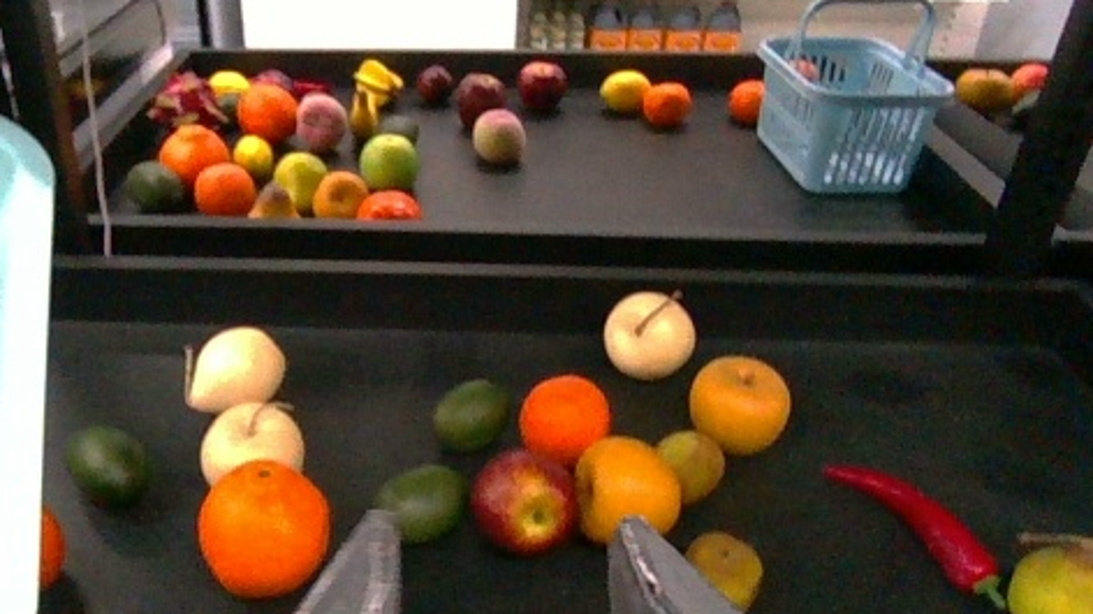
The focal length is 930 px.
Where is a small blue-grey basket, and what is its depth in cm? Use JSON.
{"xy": [855, 110], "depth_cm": 126.9}
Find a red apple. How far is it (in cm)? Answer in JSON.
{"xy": [526, 501], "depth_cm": 69.8}
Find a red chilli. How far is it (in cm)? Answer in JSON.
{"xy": [922, 520], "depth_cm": 72.8}
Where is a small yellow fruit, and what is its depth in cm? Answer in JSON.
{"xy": [626, 89], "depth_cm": 159.1}
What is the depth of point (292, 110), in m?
1.460
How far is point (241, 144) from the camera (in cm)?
137.7
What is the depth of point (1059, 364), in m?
0.929
